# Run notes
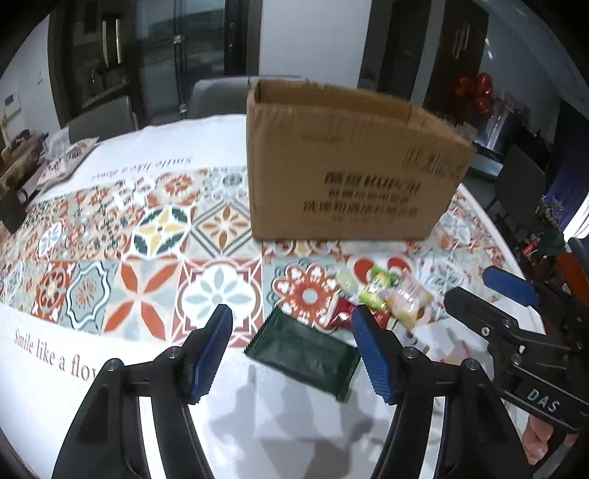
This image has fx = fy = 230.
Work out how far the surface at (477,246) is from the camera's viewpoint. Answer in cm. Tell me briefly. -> It's about 28.5 cm away.
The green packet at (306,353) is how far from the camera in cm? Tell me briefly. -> Estimated at 17.0 cm.
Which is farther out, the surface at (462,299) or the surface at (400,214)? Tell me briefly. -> The surface at (400,214) is more distant.
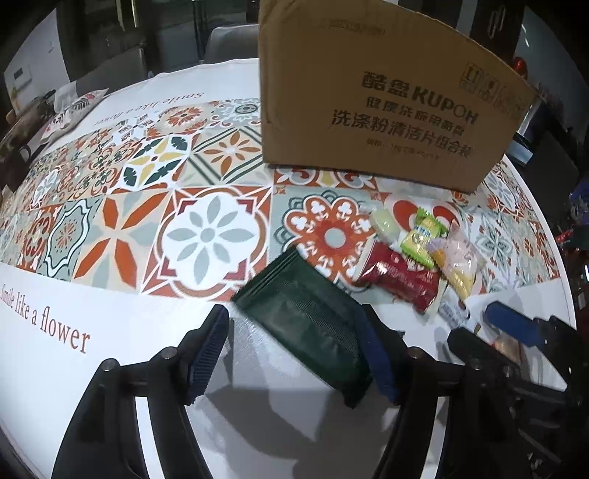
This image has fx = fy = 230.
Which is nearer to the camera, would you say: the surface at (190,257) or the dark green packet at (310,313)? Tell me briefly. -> The dark green packet at (310,313) sits closer.
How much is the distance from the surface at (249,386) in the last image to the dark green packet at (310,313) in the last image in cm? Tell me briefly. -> Around 5.4 cm.
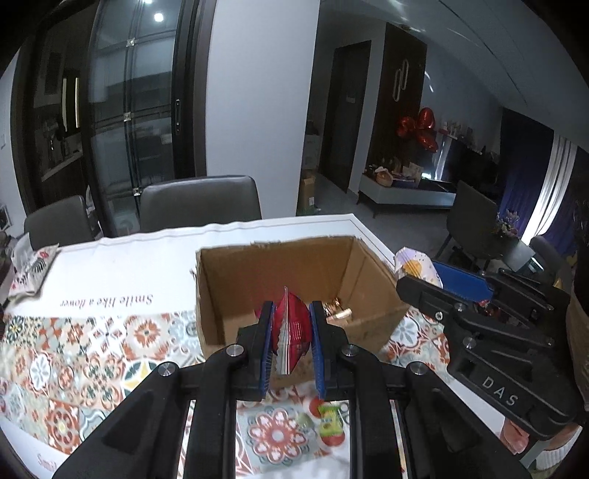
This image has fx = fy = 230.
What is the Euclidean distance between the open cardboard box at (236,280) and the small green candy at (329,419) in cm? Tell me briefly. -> The distance is about 23.5 cm.
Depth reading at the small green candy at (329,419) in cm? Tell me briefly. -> Somewhere near 23.5 cm.
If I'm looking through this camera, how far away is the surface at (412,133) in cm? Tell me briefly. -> About 208.7 cm from the camera.
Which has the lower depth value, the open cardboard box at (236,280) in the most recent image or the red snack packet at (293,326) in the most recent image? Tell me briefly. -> I'd say the red snack packet.
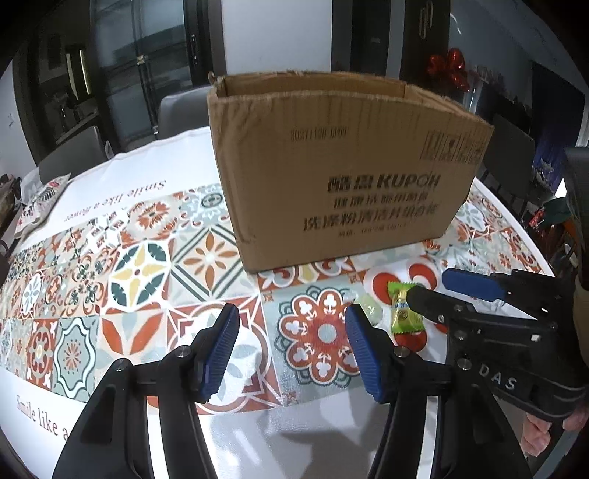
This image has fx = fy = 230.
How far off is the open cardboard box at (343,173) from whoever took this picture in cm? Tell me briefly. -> 13.7 cm, roughly.
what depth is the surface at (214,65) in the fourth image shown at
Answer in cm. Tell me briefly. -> The surface at (214,65) in the fourth image shown sits about 84.6 cm away.
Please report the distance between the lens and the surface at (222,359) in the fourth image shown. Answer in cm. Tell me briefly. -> Maybe 8.7 cm.
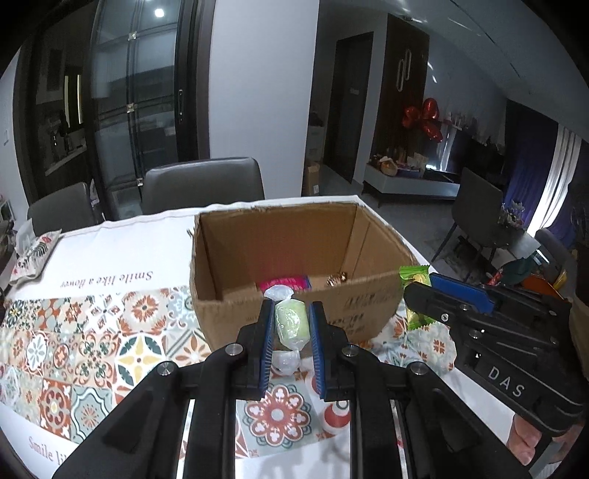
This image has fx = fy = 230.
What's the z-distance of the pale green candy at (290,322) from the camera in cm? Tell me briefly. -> About 11.7 cm.
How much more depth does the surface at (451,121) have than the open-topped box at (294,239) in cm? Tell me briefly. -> The surface at (451,121) is 177.3 cm farther back.
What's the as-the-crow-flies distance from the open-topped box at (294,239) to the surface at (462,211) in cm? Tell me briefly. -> Looks like 148.0 cm.
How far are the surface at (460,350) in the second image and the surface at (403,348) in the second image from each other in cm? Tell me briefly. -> Estimated: 6.0 cm.
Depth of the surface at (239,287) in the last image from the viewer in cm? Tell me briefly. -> It's about 35.5 cm away.
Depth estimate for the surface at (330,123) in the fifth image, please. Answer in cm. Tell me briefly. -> 306.9 cm.
